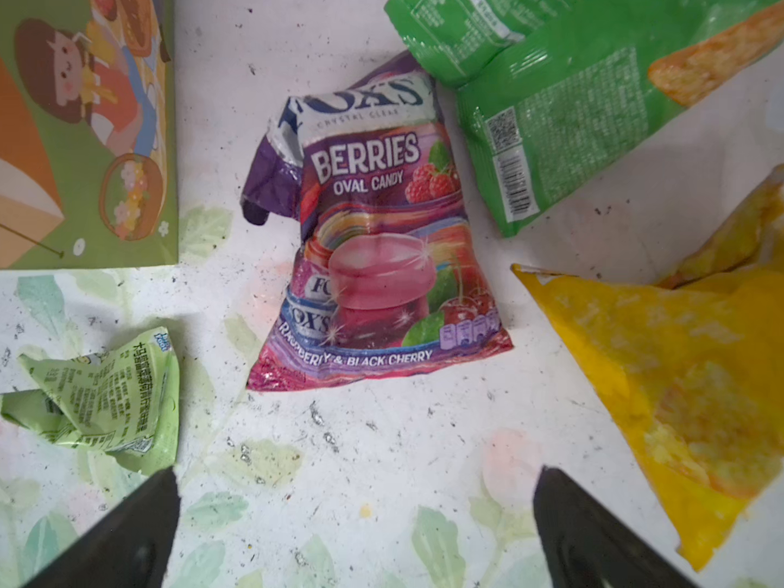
1. Does dragging the green packet near [104, 403] leftward take it away from the middle of the image?
Options: no | yes
yes
2. If the green packet near [104, 403] slid into the yellow packet near [734, 376], which way would the yellow packet near [734, 376] get knocked from the camera's view, left or right?
Options: right | left
right
3. Should a rope on the yellow packet near [734, 376] be pulled leftwards to centre it in the frame?
Options: yes | no
yes
4. If a photographer sorted just the green packet near [104, 403] and the yellow packet near [734, 376] into near and far layers, would the green packet near [104, 403] go in the foreground or the background?
Options: the foreground | the background
the background
